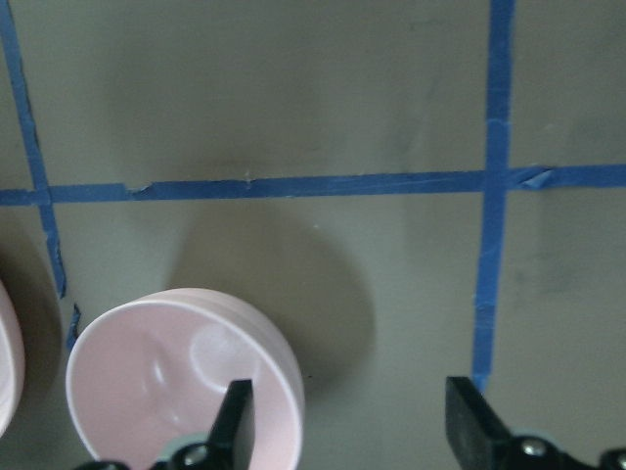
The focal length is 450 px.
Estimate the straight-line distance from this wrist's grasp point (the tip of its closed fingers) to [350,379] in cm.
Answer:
9.2

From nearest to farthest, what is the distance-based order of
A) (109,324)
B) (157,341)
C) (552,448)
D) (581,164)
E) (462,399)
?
(552,448)
(462,399)
(581,164)
(109,324)
(157,341)

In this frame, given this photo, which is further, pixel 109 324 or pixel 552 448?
pixel 109 324

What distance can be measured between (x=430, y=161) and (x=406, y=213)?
27mm

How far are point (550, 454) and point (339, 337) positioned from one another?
0.145 meters

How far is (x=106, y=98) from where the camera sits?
230 mm

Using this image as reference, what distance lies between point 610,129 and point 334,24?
125 millimetres

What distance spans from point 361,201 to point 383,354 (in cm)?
8.4

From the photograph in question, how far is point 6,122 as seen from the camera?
9.71 inches

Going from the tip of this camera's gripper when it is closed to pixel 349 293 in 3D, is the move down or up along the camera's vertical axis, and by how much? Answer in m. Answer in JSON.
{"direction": "up", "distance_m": 0.029}

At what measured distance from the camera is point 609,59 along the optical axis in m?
0.181

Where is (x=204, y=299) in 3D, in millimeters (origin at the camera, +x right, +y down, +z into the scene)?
(-50, 29, 209)

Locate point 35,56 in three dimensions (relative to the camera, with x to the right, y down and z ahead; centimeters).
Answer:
(-14.3, -9.2, 23.2)

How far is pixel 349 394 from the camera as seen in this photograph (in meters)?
0.252

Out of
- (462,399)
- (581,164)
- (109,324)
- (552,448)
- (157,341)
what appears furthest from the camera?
(157,341)

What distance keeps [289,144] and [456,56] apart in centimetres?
8.3

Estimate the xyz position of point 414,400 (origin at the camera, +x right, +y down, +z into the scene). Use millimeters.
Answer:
(54, 89, 245)

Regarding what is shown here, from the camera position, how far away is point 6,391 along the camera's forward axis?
0.279m

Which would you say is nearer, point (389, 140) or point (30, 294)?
point (389, 140)

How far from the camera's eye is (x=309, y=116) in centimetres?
21.2

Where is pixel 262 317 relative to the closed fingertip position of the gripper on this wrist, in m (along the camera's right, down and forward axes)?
(-0.037, -0.019, 0.060)

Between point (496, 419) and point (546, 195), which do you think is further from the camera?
point (546, 195)

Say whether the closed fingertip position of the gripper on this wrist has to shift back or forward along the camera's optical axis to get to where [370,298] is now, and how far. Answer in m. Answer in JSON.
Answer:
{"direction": "forward", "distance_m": 0.072}

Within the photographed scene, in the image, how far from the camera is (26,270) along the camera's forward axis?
27.3 cm

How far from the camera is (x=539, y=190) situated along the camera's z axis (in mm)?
201

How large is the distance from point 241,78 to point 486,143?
0.380ft

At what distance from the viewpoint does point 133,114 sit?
23.0 cm
